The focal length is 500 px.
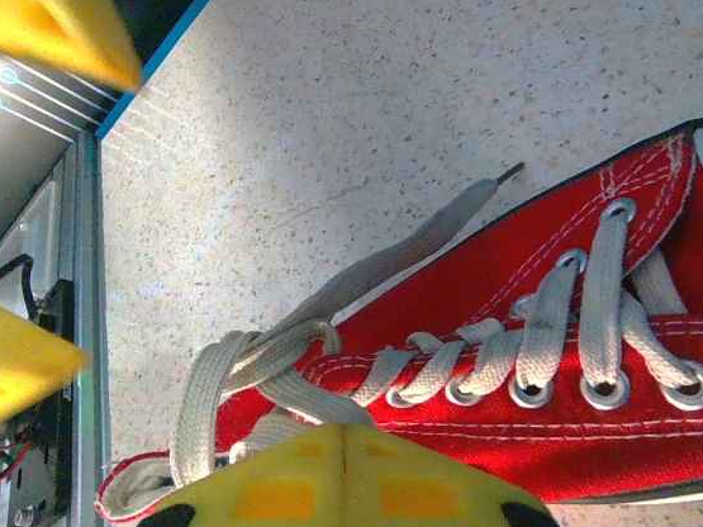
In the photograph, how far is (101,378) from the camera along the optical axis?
343 millimetres

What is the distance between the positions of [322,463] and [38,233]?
1.896 ft

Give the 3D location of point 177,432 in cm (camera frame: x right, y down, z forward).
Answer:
(-3.5, 3.4, 9.8)

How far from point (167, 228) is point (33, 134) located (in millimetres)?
323

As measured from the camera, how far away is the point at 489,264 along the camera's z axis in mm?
150

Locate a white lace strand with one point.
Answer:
(300,394)

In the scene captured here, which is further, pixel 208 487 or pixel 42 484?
pixel 42 484

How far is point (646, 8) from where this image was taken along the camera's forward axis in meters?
0.177

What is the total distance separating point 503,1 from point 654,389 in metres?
0.183

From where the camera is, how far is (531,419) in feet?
0.385

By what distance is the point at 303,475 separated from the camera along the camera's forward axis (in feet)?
0.231

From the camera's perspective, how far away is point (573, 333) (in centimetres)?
11.4

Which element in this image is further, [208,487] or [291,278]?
[291,278]

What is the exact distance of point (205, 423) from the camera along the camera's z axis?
97 millimetres

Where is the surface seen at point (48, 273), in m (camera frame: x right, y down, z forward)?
(-0.294, 0.009, 0.470)

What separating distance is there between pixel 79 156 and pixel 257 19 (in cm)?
29.4

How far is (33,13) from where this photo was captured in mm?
87
